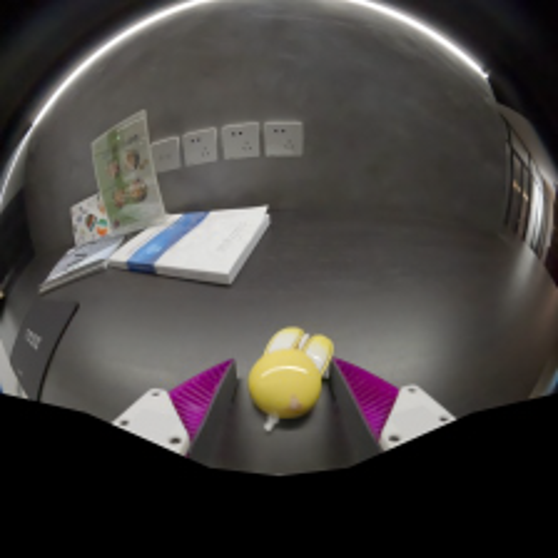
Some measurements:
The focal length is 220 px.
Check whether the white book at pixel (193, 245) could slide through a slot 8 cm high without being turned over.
Yes.
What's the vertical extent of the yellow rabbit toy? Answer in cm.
5.2 cm.
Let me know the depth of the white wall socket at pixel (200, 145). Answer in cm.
43.5 cm.
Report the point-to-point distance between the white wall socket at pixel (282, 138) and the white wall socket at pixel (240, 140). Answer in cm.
10.0 cm.
